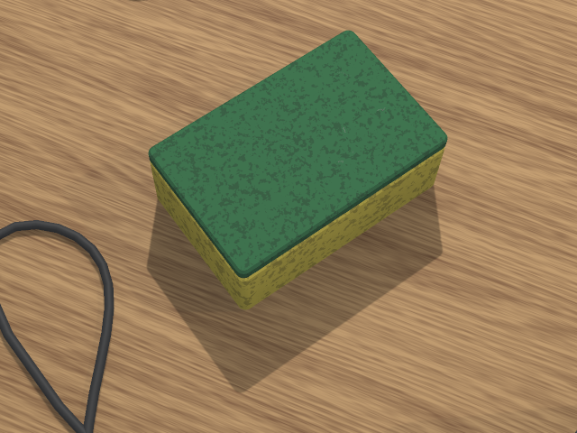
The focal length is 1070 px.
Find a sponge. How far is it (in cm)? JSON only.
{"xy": [297, 167], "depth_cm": 41.7}
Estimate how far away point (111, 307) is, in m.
0.429
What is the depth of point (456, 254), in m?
0.446
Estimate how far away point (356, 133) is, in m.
0.424
